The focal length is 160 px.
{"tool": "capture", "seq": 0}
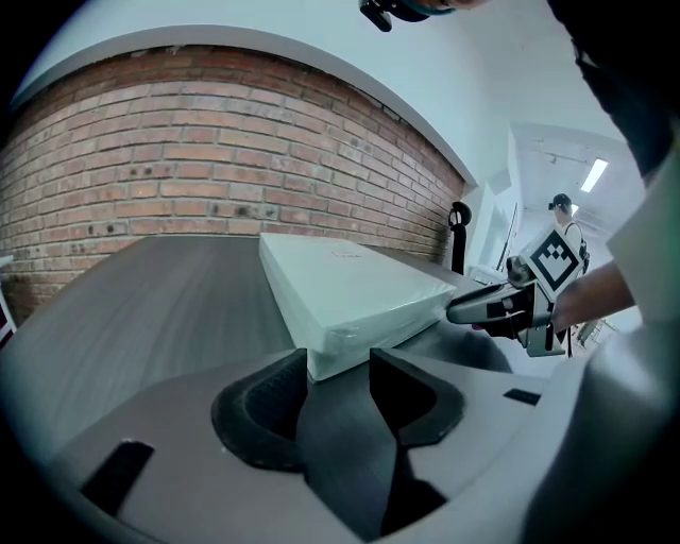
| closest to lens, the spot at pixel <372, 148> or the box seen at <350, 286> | The box seen at <350, 286>. |
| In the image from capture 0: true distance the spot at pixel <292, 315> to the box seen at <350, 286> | 5.4 centimetres. |
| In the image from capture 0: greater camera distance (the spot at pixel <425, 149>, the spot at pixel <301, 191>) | The spot at pixel <425, 149>. |
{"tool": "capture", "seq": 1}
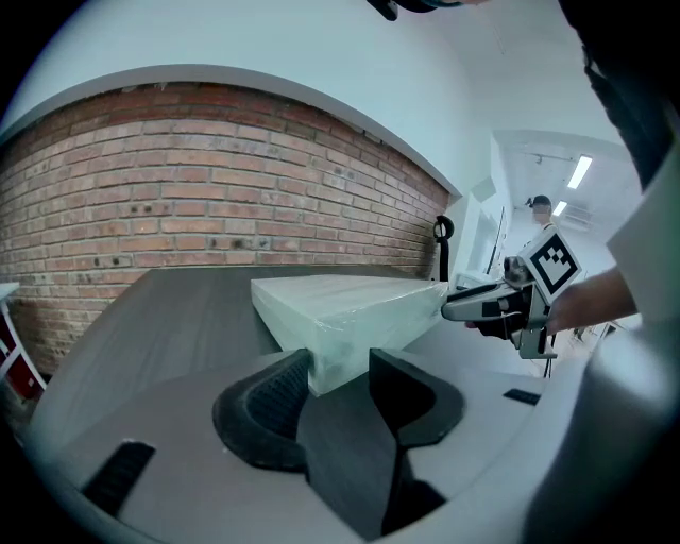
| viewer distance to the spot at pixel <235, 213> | 49.8 centimetres. |
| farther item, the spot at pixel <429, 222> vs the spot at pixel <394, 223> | The spot at pixel <429, 222>. |
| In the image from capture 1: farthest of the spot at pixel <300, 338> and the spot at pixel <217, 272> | The spot at pixel <217, 272>. |
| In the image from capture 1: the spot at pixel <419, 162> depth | 78.8 centimetres. |
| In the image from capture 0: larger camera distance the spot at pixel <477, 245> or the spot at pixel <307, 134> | The spot at pixel <477, 245>. |
